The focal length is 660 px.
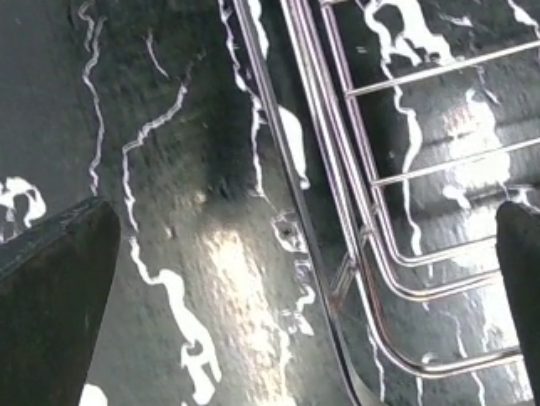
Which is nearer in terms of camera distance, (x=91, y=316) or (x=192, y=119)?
(x=91, y=316)

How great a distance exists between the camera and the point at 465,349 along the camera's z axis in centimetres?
24.4

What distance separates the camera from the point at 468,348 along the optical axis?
244 mm

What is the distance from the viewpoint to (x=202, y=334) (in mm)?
252

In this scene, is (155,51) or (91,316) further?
(155,51)

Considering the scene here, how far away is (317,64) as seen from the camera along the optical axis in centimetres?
22.9

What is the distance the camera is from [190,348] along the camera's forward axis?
25.4 centimetres

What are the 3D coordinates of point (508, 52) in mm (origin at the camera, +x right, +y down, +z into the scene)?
(85, -53, 222)

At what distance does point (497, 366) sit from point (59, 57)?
0.197 metres

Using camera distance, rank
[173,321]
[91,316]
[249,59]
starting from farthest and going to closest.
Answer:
1. [173,321]
2. [249,59]
3. [91,316]

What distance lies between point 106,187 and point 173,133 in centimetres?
3.2

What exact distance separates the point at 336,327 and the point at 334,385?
2.2 centimetres

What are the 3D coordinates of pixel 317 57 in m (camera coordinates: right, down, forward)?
(0.017, -0.052, 0.229)

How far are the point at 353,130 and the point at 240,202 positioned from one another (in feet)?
0.159

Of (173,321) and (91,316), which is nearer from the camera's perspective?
(91,316)

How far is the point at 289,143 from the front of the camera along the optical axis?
0.236 m

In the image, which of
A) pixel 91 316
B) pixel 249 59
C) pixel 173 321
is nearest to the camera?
pixel 91 316

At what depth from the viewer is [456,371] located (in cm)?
24.6

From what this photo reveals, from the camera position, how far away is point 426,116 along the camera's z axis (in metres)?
0.229

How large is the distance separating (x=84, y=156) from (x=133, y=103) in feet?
0.088

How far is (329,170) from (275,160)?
0.78 inches

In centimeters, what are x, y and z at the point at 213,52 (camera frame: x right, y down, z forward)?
(-2.0, -5.4, 23.2)

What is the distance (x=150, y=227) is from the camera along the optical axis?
0.807 ft
